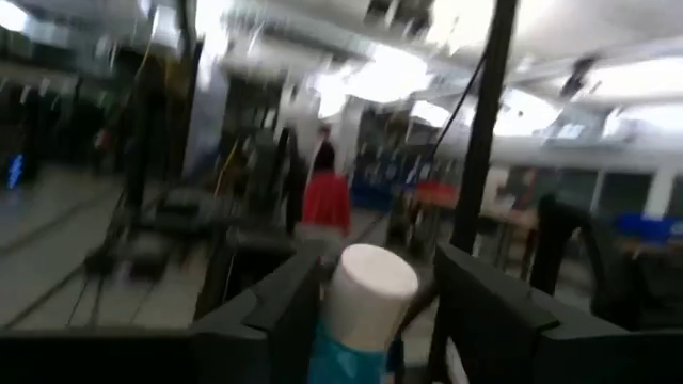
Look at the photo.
Q1. Seen from the camera, which is farther off, the point at (250,236) or the point at (335,317)? Reply in plain English.
A1. The point at (250,236) is further away.

Q2. Judging by depth only, is the point at (499,66) nearer to the viewer than the point at (578,64)? True or false?
A2. True.

Q3. Find out if the point at (228,45) is farther than 8 m from the camera
True or false?
A3. False.

Q4. Please tell me the depth of the point at (13,180) as seen from the camera. (Unit: meters) Round it. Reply in plain English.
A4. 4.1 m from the camera.

Q5. Say how far the point at (228,45) is from the point at (250,236). (Unit: meters) Round it. Reply in plain English.
A5. Roughly 4.5 m.

